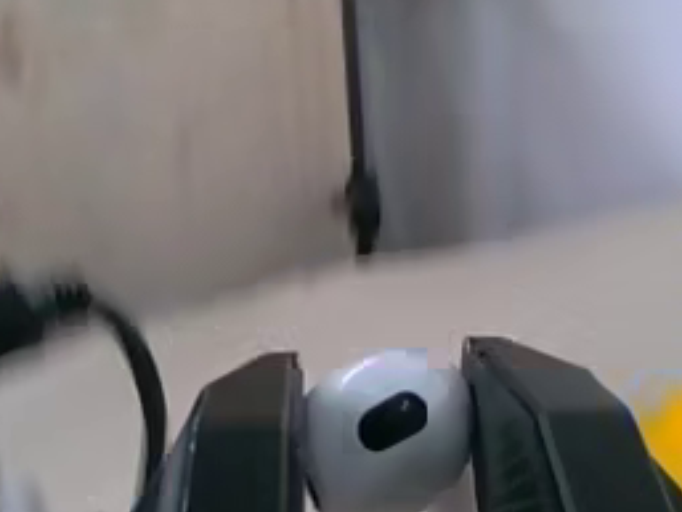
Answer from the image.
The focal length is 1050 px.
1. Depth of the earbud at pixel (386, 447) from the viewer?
Somewhere near 93 mm.
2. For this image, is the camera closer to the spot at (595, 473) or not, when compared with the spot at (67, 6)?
yes
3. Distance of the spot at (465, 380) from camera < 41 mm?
no
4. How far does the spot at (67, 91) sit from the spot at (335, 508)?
950 mm
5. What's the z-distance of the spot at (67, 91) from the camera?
About 992 mm.
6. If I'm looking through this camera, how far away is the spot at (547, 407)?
Looks like 78 mm.
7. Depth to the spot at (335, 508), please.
Somewhere near 95 mm.
